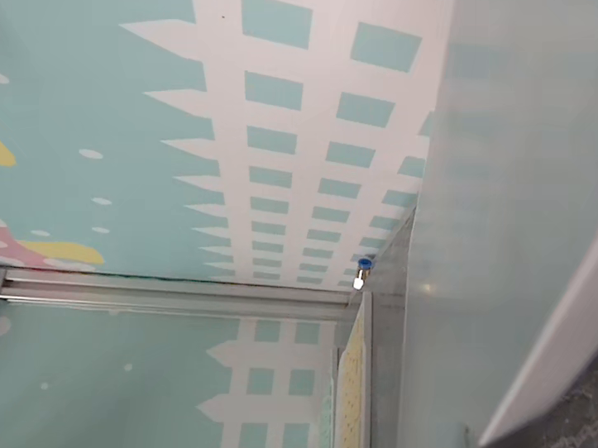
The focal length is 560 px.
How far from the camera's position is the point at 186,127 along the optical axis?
38.4 cm

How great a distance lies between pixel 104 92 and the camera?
0.36m

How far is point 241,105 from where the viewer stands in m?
0.34

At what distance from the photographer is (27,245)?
69.2 centimetres

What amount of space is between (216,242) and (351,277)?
16.7 cm

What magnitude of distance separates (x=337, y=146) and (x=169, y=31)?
0.12m

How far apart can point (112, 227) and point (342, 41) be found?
0.39 meters

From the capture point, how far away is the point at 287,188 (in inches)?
17.83

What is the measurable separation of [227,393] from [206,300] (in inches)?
4.34

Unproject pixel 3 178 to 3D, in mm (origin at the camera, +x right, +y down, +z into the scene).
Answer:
(-210, -35, 513)

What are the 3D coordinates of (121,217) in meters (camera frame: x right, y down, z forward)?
(-0.147, -0.007, 0.573)

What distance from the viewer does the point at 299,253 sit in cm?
62.1

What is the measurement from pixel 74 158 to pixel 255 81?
189mm

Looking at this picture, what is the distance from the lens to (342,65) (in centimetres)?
29.0

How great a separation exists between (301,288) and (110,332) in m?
0.22

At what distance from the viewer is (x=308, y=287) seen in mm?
757

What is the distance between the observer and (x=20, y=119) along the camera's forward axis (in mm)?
412

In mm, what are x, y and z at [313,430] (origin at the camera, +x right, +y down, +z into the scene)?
(27, 243, 750)
